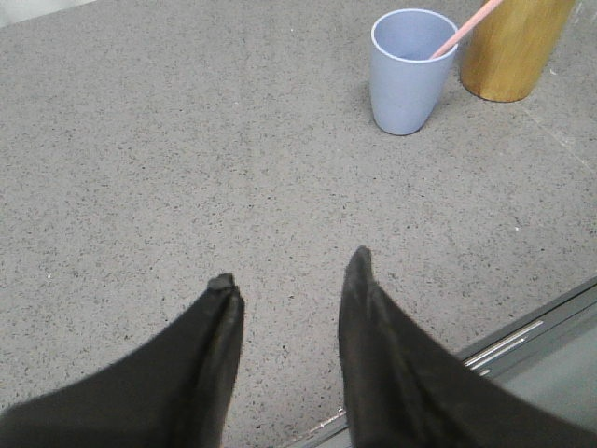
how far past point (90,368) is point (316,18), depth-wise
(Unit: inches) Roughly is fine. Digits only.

10

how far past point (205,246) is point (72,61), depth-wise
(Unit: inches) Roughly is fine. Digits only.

7

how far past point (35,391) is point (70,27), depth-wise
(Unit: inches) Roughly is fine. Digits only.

11

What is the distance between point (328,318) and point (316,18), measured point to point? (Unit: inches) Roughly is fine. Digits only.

16

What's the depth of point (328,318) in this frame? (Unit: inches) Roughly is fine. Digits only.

15

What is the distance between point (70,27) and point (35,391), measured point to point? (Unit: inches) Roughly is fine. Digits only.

19

